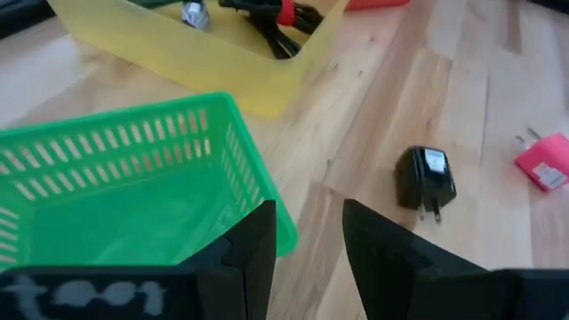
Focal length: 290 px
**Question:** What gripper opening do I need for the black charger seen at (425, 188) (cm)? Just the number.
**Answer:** 5

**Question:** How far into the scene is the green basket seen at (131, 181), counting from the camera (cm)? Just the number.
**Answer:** 20

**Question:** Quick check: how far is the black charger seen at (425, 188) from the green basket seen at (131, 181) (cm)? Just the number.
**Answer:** 20

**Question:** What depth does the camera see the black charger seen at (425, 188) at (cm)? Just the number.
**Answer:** 20

